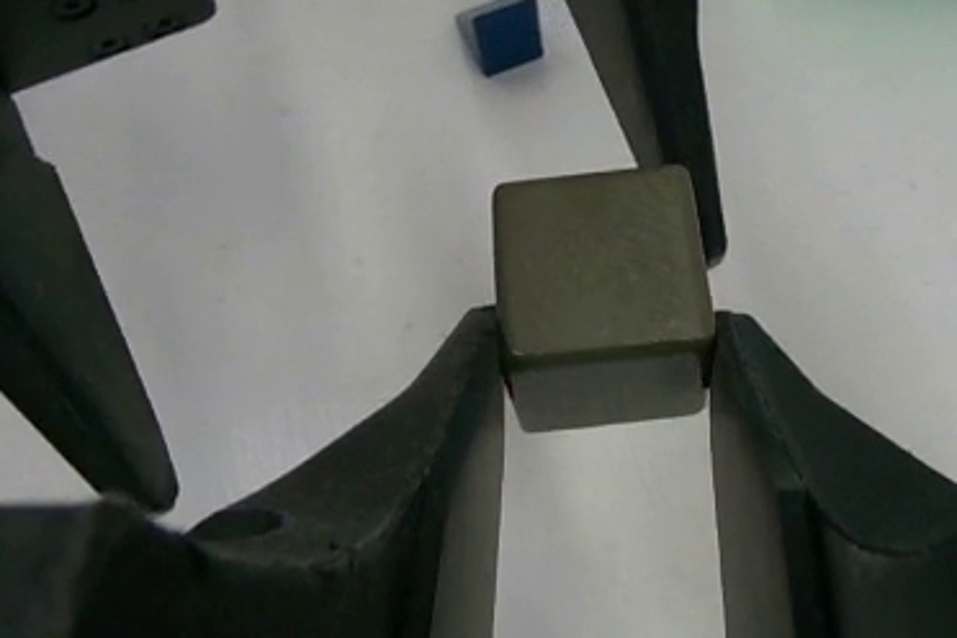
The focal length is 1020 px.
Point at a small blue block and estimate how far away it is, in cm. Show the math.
Position in the image: (502, 34)
Edges: (467, 47), (538, 23)
Size in the image = sqrt((538 - 467)**2 + (47 - 23)**2) = 75 px
Real size ~ 3.3 cm
Distance from the camera = focal length * real size / size in the image = 1020 * 3.3 / 75 = 44.9 cm
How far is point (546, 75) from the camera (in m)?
0.458
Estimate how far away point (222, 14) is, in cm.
47.9
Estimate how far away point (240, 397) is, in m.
0.377
